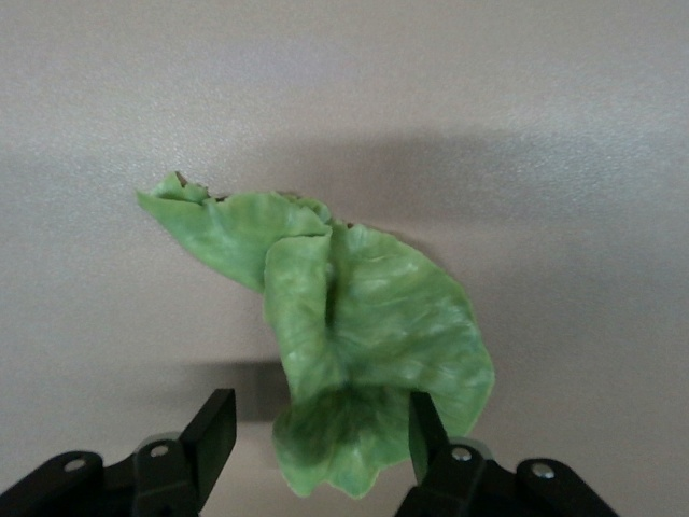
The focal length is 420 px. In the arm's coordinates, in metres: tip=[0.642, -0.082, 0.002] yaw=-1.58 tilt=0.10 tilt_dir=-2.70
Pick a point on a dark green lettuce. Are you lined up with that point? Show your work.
Dark green lettuce: at (374, 325)
Where the gripper would land: (321, 421)
Offset right in the image ≈ 0.020 m
Offset up in the image ≈ 0.042 m
Image right, in the arm's axes = (cos(yaw), sin(yaw)) = (cos(-1.58), sin(-1.58)) = (-0.009, -1.000)
Image up, in the arm's axes = (-sin(yaw), cos(yaw)) = (1.000, -0.009)
Move = offset right * image right + offset up * image up = 0.020 * (-0.009, -1.000) + 0.042 * (1.000, -0.009) = (0.042, -0.020) m
New position = tip + move = (0.642, -0.082) + (0.042, -0.020) = (0.684, -0.102) m
Distance to move = sqrt(0.042^2 + (-0.020)^2) = 0.047 m
Lined up (within 0.02 m)? 0.047 >= 0.02, so no
